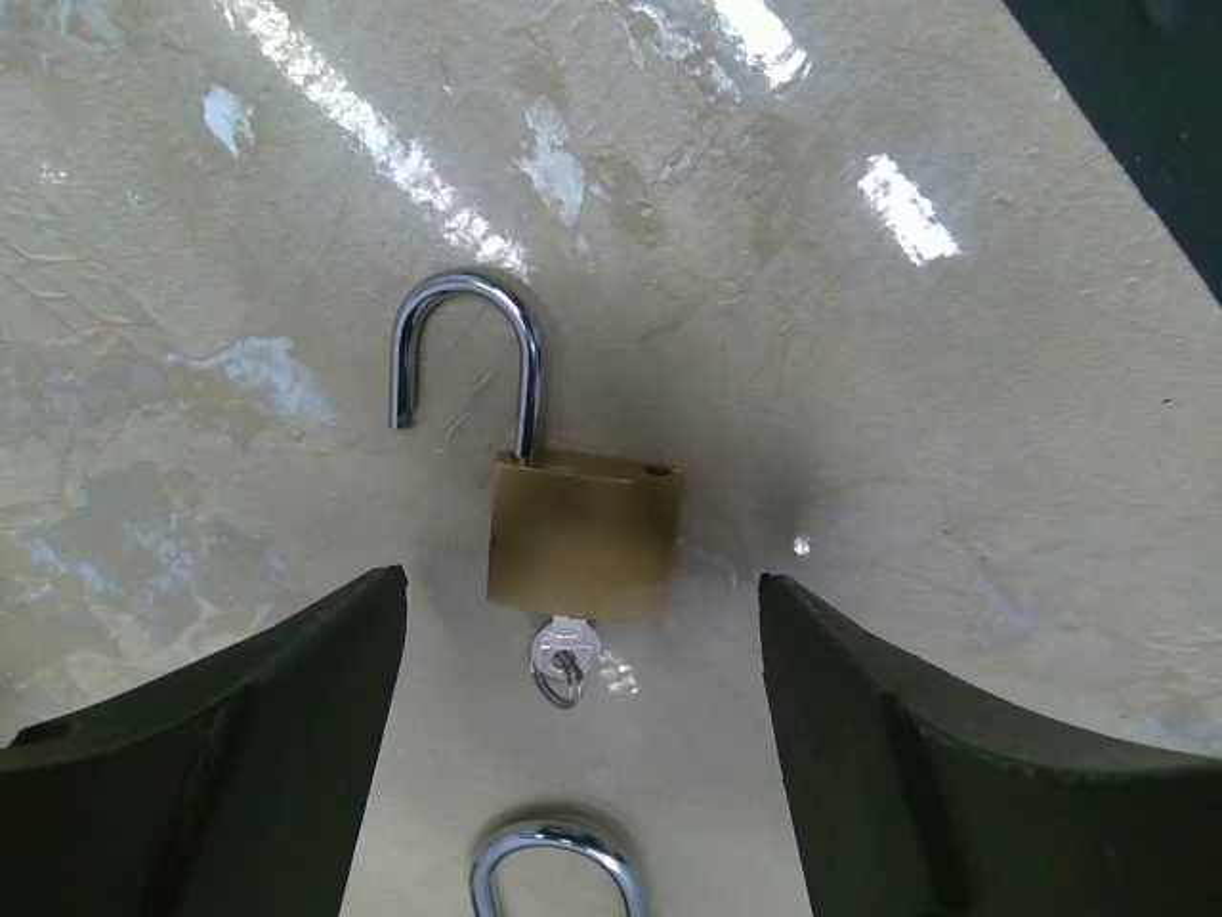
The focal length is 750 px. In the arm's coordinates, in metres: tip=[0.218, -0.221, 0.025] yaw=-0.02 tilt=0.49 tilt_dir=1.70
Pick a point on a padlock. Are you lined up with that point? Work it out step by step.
Padlock: at (583, 539)
Where the gripper would land: (582, 587)
Gap right in the picture: about 0.000 m
Gap up in the picture: about 0.011 m
Picture right, in the arm's axes = (cos(yaw), sin(yaw)) = (cos(-0.02), sin(-0.02)) = (1.000, -0.020)
Picture up, in the arm's axes = (-sin(yaw), cos(yaw)) = (0.020, 1.000)
Move = gap right * picture right + gap up * picture up = 0.000 * (1.000, -0.020) + 0.011 * (0.020, 1.000) = (0.000, 0.011) m
Target = tip + move = (0.218, -0.221) + (0.000, 0.011) = (0.218, -0.210) m
Length of the move = sqrt(0.000^2 + 0.011^2) = 0.011 m
Lined up (within 0.02 m)? 0.011 < 0.02, so yes
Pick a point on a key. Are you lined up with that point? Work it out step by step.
Key: at (560, 660)
Where the gripper would land: (582, 587)
Gap right in the picture: about -0.006 m
Gap up in the picture: about -0.025 m
Picture right, in the arm's axes = (cos(yaw), sin(yaw)) = (cos(-0.02), sin(-0.02)) = (1.000, -0.020)
Picture up, in the arm's axes = (-sin(yaw), cos(yaw)) = (0.020, 1.000)
Move = gap right * picture right + gap up * picture up = -0.006 * (1.000, -0.020) + (-0.025) * (0.020, 1.000) = (-0.007, -0.025) m
Target = tip + move = (0.218, -0.221) + (-0.007, -0.025) = (0.211, -0.246) m
Length of the move = sqrt((-0.007)^2 + (-0.025)^2) = 0.026 m
Lined up (within 0.02 m)? 0.026 >= 0.02, so no
